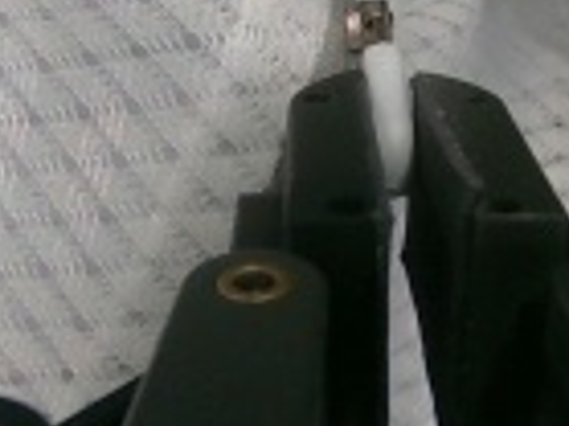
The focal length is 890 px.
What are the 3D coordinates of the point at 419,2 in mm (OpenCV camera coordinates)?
(22, -34, 143)

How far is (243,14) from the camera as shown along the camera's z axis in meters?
0.129

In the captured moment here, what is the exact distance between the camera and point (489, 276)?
79 millimetres

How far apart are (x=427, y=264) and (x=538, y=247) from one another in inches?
0.72

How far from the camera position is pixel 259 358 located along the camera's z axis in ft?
0.216

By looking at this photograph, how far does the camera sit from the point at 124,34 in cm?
12.8

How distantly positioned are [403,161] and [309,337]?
3.8cm

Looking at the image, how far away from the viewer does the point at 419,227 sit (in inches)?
3.81

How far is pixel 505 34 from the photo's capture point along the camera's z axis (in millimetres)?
149

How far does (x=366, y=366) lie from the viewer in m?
0.084

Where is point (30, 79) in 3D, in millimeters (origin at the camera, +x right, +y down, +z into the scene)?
(-37, -20, 131)

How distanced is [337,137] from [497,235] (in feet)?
0.079

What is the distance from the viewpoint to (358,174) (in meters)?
0.087
